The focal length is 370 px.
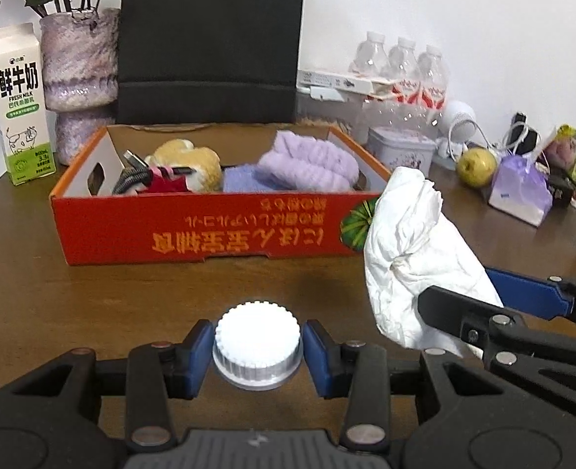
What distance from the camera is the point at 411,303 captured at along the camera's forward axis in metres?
0.163

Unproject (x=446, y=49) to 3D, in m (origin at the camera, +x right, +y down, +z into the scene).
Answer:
(0.317, -0.360, 0.607)

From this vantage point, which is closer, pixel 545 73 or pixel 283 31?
pixel 283 31

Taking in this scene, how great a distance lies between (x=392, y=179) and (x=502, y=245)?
1.081ft

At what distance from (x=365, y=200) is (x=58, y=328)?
282 mm

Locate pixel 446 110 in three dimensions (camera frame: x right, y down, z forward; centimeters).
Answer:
(30.7, -23.5, 63.1)

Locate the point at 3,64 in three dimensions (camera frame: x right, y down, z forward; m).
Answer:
(-0.371, -0.230, 0.338)

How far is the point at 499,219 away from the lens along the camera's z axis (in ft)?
1.620

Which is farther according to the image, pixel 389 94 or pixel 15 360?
pixel 389 94

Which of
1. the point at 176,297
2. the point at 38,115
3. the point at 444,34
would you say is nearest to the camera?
the point at 176,297

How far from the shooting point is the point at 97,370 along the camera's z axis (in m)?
0.088

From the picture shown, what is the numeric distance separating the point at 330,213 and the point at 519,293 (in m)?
0.194

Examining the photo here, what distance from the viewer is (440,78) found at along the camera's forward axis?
60.1cm

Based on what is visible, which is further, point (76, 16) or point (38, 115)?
point (38, 115)

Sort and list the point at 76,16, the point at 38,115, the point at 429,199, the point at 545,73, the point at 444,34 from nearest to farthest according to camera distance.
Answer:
the point at 429,199 → the point at 76,16 → the point at 38,115 → the point at 444,34 → the point at 545,73

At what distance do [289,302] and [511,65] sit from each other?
74.5 cm

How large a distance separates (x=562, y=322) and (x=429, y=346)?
0.265 m

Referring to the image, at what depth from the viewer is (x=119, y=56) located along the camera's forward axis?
42.7cm

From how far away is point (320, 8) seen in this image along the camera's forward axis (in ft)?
1.769

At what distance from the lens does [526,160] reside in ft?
1.624

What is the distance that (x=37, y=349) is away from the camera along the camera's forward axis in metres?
0.212

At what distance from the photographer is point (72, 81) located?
41.1 cm

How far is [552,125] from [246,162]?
798 mm
